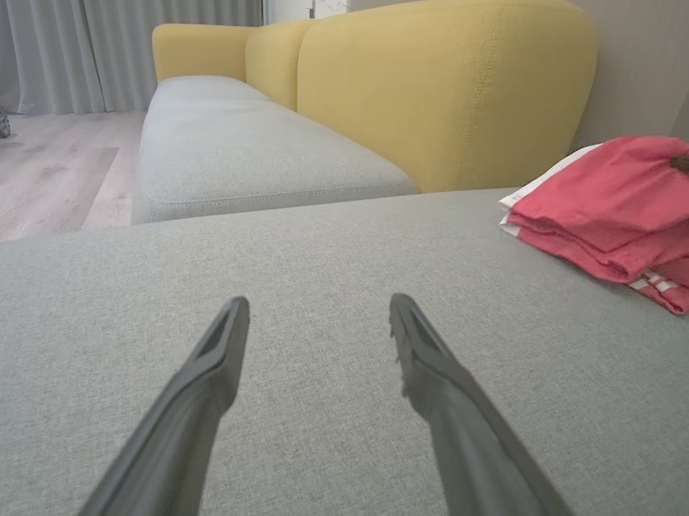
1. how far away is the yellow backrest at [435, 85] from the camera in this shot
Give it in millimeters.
756 millimeters from the camera.
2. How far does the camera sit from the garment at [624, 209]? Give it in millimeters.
Depth: 344 millimeters.
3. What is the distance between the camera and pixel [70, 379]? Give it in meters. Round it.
That's 0.20 meters.
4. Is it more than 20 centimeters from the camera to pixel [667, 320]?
Yes
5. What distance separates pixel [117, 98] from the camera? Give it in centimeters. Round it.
Looks like 315 centimeters.
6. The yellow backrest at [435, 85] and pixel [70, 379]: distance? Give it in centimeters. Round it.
Estimated: 78 centimeters.
